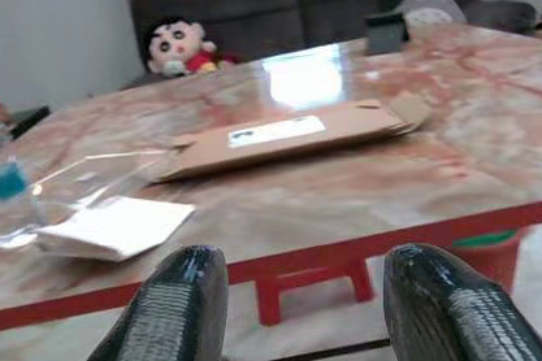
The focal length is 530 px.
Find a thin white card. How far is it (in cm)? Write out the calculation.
Position in the image: (300, 126)
Opposite edges: (229, 140), (321, 122)
Size in pixels = sqrt((321 - 229)**2 + (140 - 122)**2) = 94 px
Physical size ~ 10.4 cm
Distance = focal length * physical size / size in pixels = 530 * 10.4 / 94 = 58.6 cm
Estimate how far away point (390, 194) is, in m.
0.43
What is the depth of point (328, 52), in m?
1.08
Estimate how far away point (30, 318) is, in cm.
38.3
